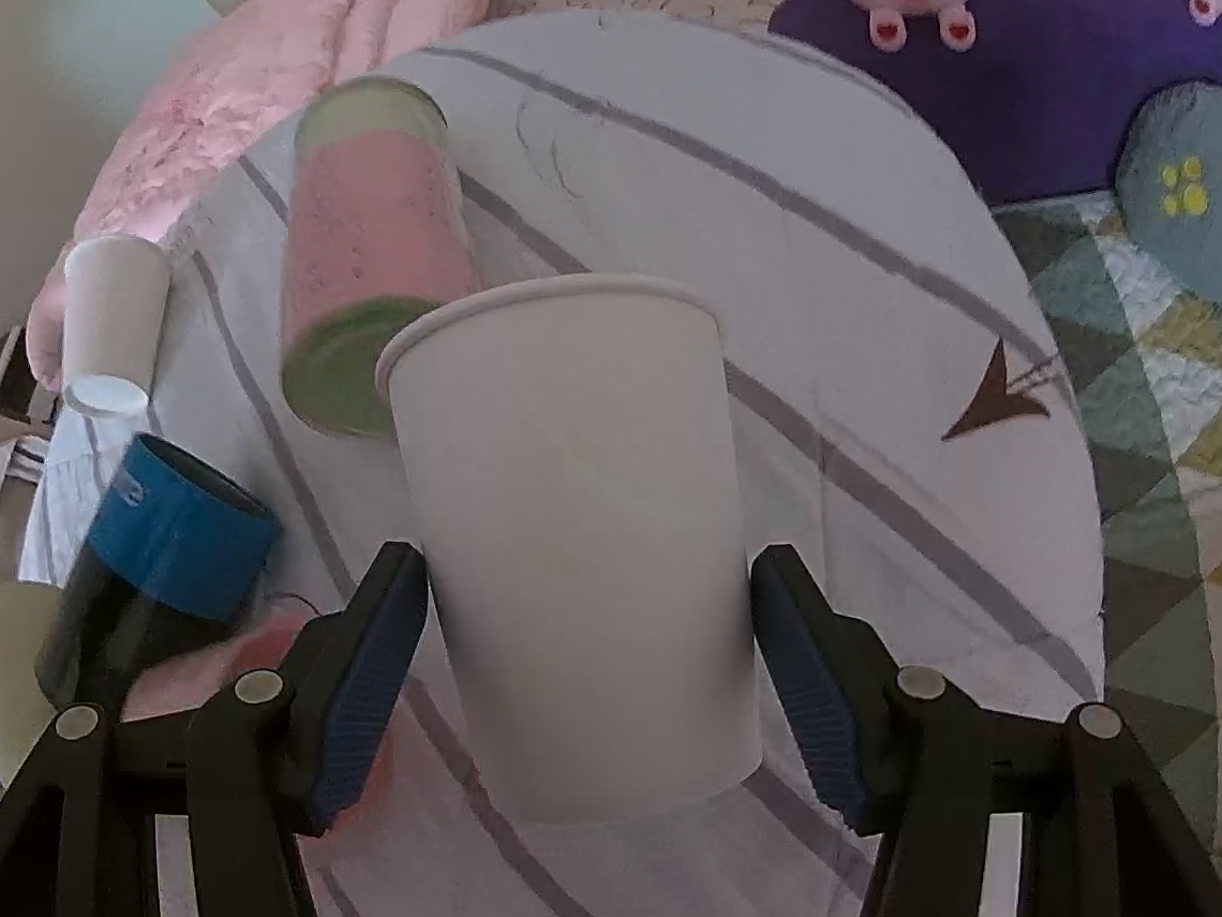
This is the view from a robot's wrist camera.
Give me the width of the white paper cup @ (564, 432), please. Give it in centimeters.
5.3 cm
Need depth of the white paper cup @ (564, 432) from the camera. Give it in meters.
0.100 m
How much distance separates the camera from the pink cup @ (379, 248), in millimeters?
176 mm
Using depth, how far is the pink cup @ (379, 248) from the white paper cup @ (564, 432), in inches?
4.1 in
